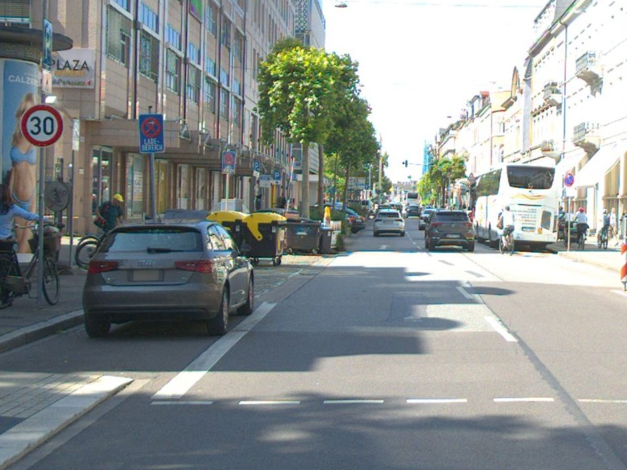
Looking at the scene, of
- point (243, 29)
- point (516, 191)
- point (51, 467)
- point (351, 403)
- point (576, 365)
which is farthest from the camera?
point (243, 29)

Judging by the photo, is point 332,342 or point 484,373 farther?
point 332,342

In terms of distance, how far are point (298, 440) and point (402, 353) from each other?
4.64 metres

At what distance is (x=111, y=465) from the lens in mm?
6837

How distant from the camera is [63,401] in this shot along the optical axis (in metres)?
8.97

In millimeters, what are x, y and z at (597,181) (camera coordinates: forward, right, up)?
(51986, 14013, 2492)

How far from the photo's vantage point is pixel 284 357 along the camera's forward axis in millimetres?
11660

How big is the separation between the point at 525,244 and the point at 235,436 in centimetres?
3878

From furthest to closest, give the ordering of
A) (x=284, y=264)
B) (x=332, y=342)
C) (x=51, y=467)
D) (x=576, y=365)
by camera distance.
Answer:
1. (x=284, y=264)
2. (x=332, y=342)
3. (x=576, y=365)
4. (x=51, y=467)

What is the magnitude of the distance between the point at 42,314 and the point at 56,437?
763cm

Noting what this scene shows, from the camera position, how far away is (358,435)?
7.57m

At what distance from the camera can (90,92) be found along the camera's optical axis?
133 feet

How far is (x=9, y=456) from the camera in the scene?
704cm

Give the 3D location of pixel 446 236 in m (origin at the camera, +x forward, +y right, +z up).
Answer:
(40.23, 5.01, -0.08)

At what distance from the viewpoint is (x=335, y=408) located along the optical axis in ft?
28.5

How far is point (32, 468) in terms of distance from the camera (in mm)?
6871

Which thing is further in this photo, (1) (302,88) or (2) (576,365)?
(1) (302,88)

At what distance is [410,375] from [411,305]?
746 cm

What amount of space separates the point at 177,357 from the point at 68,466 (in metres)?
4.93

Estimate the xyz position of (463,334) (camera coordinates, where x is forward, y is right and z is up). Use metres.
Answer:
(13.62, 1.91, -1.22)

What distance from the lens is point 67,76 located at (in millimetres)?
40513

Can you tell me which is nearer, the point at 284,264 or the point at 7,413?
the point at 7,413

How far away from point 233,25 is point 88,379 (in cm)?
6544
